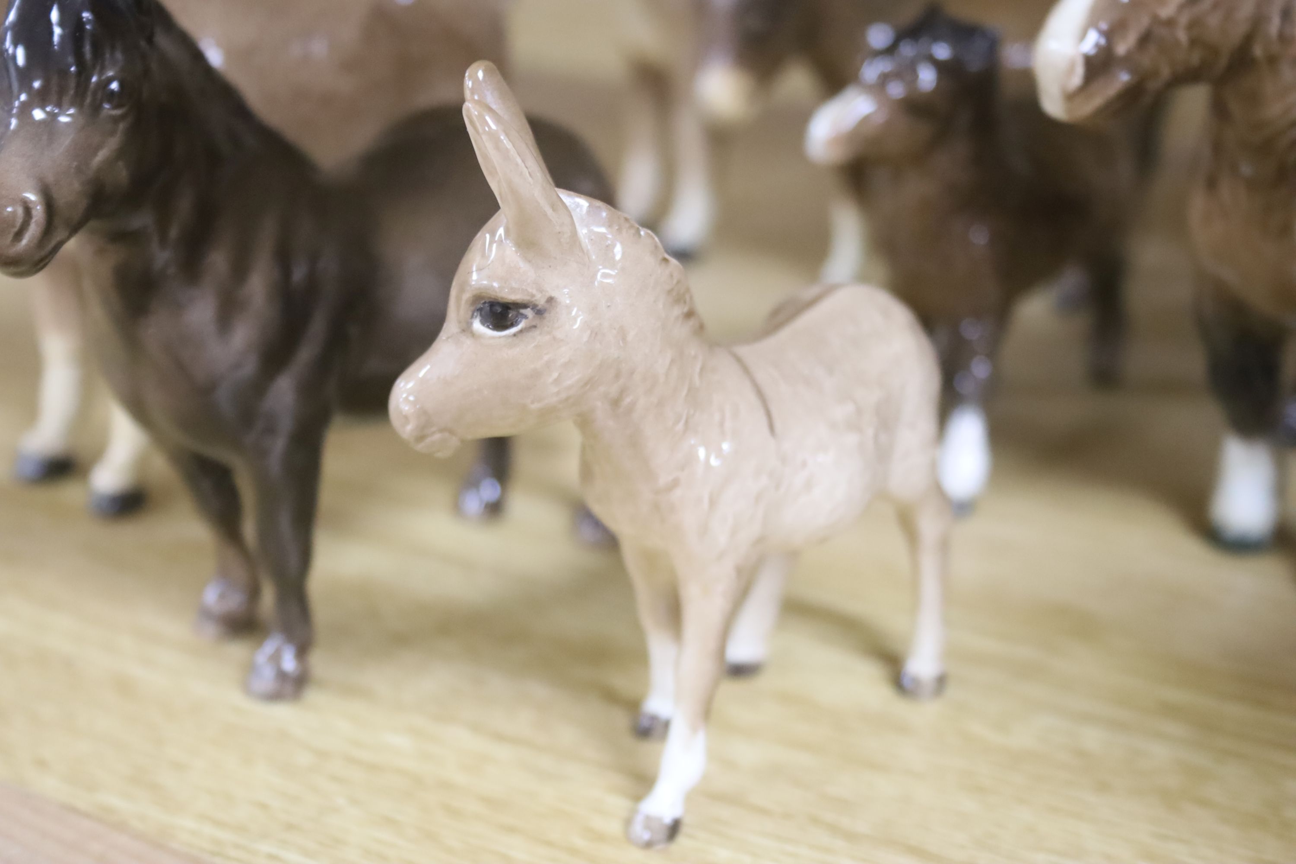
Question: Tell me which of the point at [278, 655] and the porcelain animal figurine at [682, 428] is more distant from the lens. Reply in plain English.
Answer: My answer is the point at [278, 655].

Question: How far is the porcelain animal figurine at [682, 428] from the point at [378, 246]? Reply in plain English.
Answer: Approximately 7.4 cm.

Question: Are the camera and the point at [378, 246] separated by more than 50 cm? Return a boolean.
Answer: False

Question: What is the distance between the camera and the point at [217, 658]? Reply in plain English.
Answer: Looks like 35.5 cm.

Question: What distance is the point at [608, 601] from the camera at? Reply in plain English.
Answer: I'd say 37.8 cm.

